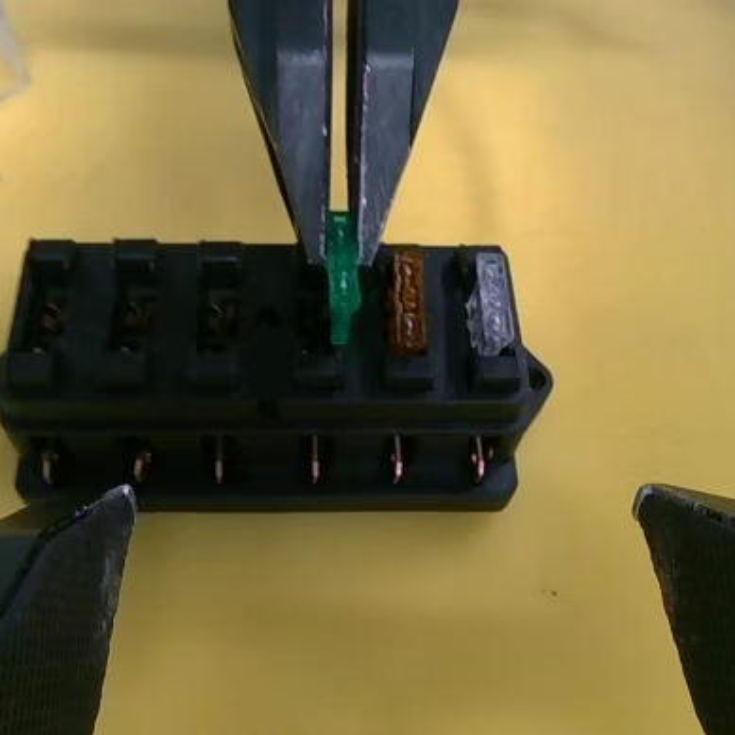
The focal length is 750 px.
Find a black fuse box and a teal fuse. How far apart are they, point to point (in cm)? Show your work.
Black fuse box: pixel (172, 369), depth: about 12.3 cm
Teal fuse: pixel (341, 227), depth: about 11.7 cm
Difference in the image plane: about 3.5 cm
Depth difference = 12.3 - 11.7 = 0.6 cm
Total distance = sqrt(difference in the image plane^2 + depth difference^2) = sqrt(3.5^2 + 0.6^2) = 3.6 cm
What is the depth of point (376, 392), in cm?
12.2
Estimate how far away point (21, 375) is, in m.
0.119
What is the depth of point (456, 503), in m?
0.138
